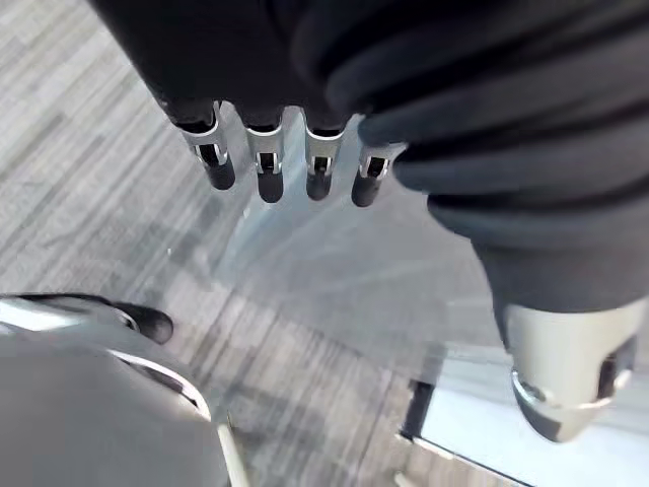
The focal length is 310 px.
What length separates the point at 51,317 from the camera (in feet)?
0.647

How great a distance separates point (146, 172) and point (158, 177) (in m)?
0.021

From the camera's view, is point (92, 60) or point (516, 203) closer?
point (516, 203)

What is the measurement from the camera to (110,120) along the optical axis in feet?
1.862

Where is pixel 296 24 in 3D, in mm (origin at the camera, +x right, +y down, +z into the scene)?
(-7, -43, 58)

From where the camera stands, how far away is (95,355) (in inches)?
6.93

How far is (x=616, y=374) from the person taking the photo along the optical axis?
4.99 inches

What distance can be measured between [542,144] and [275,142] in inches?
4.33

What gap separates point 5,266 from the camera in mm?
481

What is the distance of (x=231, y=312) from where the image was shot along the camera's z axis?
0.585m

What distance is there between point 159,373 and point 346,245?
0.193 m

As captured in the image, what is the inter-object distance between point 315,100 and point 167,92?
0.134ft

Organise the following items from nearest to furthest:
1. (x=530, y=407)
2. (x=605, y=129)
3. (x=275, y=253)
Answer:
1. (x=605, y=129)
2. (x=530, y=407)
3. (x=275, y=253)

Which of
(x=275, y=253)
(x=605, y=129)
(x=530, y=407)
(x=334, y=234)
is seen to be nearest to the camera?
(x=605, y=129)

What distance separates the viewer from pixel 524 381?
0.146 meters

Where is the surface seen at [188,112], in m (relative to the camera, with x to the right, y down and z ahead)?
(-0.046, -0.045, 0.097)

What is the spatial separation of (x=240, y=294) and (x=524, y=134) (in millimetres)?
583

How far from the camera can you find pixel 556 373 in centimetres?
13.0

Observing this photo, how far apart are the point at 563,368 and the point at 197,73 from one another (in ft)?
0.541

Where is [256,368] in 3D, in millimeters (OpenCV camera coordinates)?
(-148, 221, 588)

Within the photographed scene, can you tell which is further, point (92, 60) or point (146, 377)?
point (92, 60)

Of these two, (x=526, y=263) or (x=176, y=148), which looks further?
(x=176, y=148)

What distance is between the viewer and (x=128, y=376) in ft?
0.594
